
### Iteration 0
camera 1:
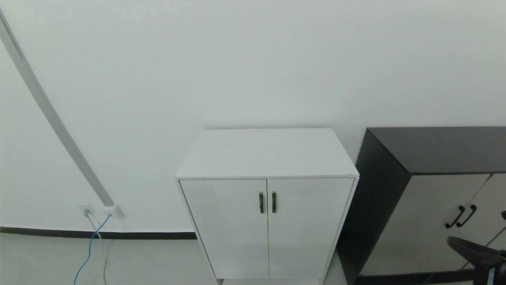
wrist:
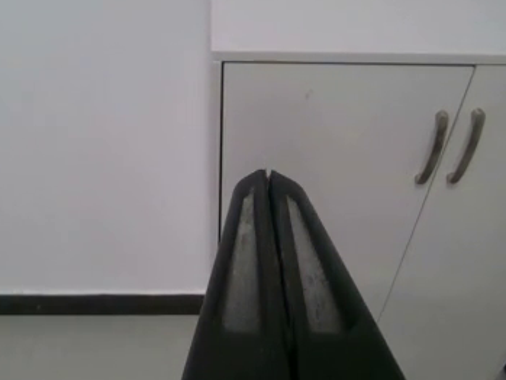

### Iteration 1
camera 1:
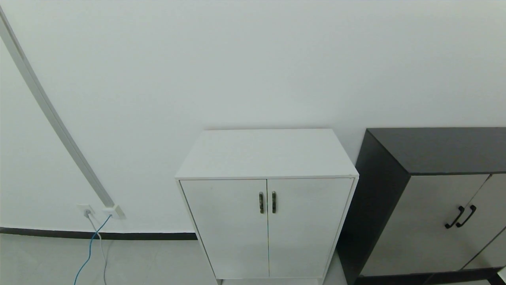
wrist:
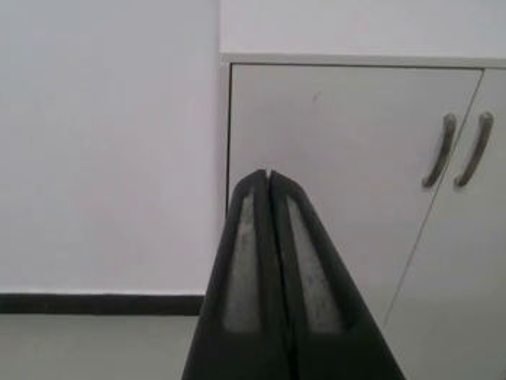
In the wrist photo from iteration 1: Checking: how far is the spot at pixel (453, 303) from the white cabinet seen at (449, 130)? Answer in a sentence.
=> My estimate is 0.267 m.
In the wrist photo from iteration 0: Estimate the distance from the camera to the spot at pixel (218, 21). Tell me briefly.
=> Roughly 0.401 m.
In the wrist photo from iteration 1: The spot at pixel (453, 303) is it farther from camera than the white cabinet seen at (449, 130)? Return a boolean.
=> True
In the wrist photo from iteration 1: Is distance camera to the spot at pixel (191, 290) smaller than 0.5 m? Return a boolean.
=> False
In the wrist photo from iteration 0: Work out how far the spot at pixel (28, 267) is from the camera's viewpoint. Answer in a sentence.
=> The depth is 0.824 m.
